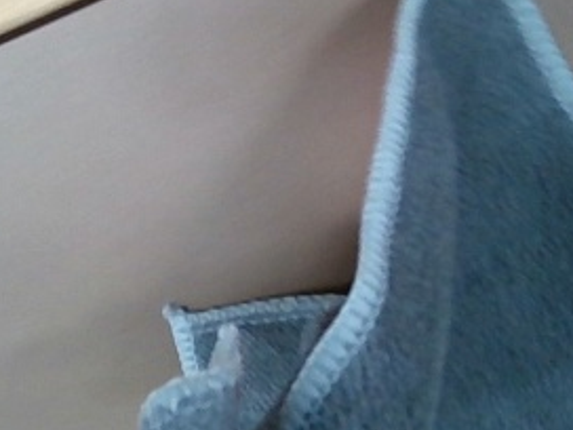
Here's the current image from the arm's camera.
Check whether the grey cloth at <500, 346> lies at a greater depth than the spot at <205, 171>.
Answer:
No
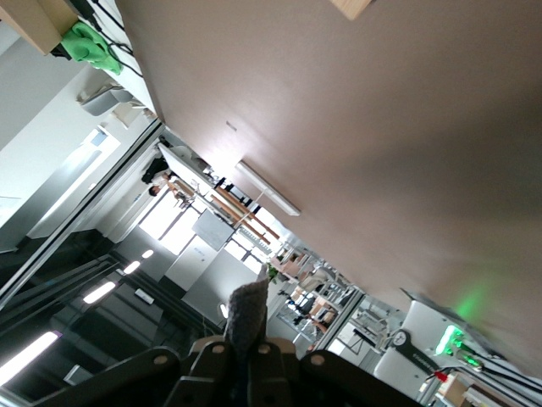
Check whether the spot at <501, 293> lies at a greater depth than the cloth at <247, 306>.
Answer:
Yes
